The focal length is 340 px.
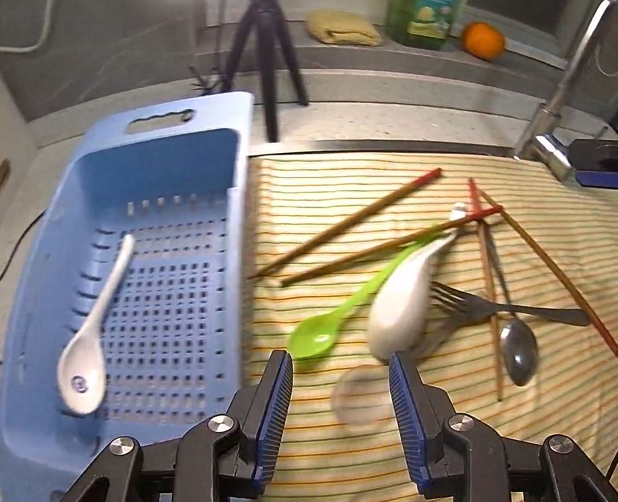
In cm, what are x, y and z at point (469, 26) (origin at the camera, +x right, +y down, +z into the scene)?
(23.8, -36.1, 39.9)

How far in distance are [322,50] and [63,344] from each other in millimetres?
419

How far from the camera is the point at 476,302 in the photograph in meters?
0.231

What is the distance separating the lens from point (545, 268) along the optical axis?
0.250 m

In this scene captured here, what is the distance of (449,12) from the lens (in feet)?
1.078

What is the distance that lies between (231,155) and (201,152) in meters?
0.025

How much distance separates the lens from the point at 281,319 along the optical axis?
222 mm

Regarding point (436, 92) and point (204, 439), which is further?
point (436, 92)

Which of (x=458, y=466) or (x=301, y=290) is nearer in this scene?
(x=458, y=466)

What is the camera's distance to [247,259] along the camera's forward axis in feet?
0.803

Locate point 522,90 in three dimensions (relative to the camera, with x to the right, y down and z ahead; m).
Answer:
(0.319, -0.257, 0.402)

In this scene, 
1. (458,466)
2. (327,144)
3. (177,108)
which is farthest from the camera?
(327,144)

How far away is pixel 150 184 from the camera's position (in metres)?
0.276

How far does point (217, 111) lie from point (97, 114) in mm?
248

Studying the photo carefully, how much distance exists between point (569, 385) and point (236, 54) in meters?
0.455

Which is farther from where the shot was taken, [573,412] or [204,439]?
[573,412]

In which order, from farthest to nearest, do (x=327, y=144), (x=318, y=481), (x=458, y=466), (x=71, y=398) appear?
1. (x=327, y=144)
2. (x=71, y=398)
3. (x=318, y=481)
4. (x=458, y=466)

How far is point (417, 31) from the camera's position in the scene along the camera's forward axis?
36.0 centimetres

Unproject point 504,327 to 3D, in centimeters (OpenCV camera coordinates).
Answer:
(14.6, 5.6, 21.8)

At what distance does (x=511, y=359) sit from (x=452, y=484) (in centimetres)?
18.7

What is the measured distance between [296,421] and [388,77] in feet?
1.341

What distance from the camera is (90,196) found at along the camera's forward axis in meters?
0.271

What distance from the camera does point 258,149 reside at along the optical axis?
37.2cm
